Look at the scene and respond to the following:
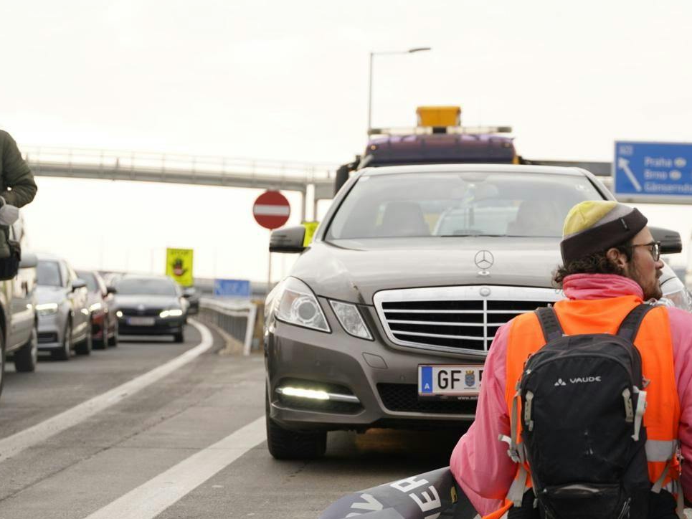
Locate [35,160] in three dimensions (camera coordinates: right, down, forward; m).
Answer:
(-15.79, -5.02, 78.71)

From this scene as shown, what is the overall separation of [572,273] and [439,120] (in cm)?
2120

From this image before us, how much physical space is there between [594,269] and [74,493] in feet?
9.62

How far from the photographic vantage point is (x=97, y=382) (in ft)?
47.4

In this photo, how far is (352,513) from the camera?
202 inches

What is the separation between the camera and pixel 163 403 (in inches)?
461

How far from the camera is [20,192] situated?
28.0 ft

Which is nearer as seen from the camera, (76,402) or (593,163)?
(76,402)

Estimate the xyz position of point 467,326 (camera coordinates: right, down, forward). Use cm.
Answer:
(56, 31, 713)

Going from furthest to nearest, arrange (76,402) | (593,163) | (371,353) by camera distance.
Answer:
(593,163) > (76,402) > (371,353)

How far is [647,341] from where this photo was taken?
424 centimetres

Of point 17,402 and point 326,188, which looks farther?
point 326,188

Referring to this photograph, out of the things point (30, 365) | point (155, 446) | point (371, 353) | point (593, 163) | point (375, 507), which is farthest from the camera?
point (593, 163)

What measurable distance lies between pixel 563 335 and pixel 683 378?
354mm

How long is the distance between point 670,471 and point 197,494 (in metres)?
2.63

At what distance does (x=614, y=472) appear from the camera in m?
4.13

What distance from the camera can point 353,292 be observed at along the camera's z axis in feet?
23.7

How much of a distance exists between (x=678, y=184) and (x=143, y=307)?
2034 cm

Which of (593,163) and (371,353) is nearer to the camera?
(371,353)

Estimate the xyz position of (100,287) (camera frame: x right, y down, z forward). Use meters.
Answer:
(-4.08, 0.47, 25.63)

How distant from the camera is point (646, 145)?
4712 cm

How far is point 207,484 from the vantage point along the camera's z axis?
674cm

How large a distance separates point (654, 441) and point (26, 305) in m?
11.8
